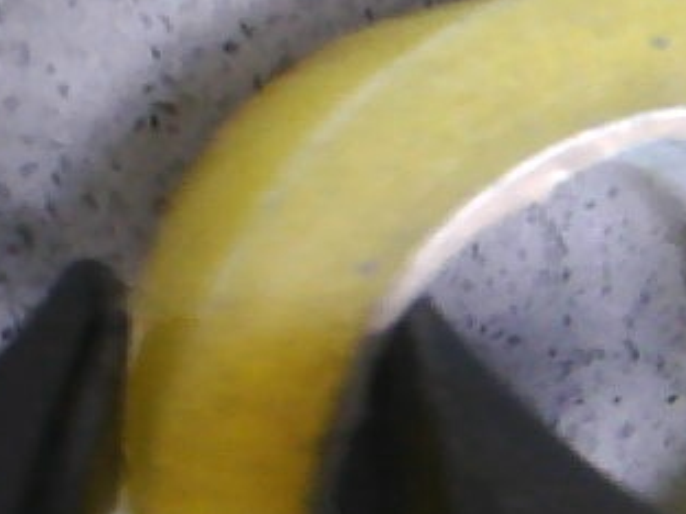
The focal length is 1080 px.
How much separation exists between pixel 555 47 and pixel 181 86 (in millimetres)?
55

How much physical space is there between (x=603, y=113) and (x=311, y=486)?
0.148ft

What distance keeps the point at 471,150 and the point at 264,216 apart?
20 millimetres

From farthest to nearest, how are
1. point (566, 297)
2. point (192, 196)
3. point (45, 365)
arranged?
1. point (566, 297)
2. point (192, 196)
3. point (45, 365)

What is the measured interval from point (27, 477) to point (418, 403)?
3.3 centimetres

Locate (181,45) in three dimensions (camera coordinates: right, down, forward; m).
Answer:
(-0.021, -0.028, 0.139)

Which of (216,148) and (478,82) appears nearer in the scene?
(478,82)

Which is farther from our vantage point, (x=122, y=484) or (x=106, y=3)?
(x=106, y=3)

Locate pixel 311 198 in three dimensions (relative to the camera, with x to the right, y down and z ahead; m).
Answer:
(-0.003, -0.005, 0.100)

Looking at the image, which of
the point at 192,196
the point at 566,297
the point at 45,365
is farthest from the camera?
the point at 566,297

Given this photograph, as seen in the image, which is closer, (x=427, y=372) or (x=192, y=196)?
(x=427, y=372)

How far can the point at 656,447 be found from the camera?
173mm

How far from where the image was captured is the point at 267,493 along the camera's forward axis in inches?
4.07

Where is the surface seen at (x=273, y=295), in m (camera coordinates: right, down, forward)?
(-0.006, 0.004, 0.100)

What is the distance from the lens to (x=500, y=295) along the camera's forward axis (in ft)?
0.526

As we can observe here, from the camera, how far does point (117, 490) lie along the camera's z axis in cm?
11.1

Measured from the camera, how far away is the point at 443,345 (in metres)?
0.099

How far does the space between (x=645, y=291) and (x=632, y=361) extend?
0.011 meters

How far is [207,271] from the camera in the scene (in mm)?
103

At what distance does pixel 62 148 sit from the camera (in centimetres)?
13.4

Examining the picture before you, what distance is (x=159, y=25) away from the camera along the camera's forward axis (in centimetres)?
13.7

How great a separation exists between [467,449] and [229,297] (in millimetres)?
27

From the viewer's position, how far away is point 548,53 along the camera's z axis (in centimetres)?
10.4
